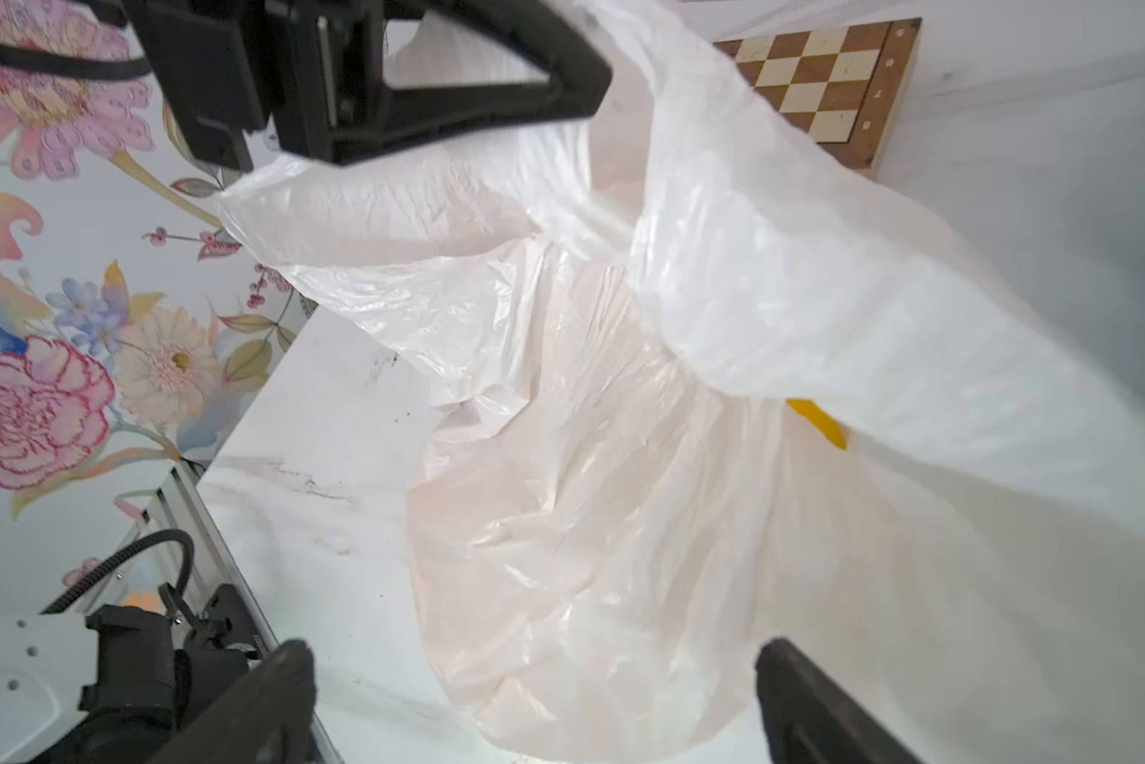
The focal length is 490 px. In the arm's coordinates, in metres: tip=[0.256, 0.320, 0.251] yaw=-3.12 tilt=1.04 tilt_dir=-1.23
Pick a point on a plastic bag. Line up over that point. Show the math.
Plastic bag: at (994, 632)
Spot straight below the gripper: (720, 668)
Offset right in the image ≈ 0.127 m
Offset up in the image ≈ 0.013 m
Image right, in the arm's axes = (cos(yaw), sin(yaw)) = (cos(-3.12), sin(-3.12)) = (-1.000, -0.022)
Image up, in the arm's axes = (-sin(yaw), cos(yaw)) = (0.022, -1.000)
Move = offset right * image right + offset up * image up = 0.127 * (-1.000, -0.022) + 0.013 * (0.022, -1.000) = (-0.127, -0.016) m
Goal = tip + move = (0.256, 0.320) + (-0.127, -0.016) = (0.129, 0.304) m
Length of the move = sqrt((-0.127)^2 + (-0.016)^2) = 0.128 m
Lined up to begin with (within 0.02 m)? 0.128 >= 0.02, so no
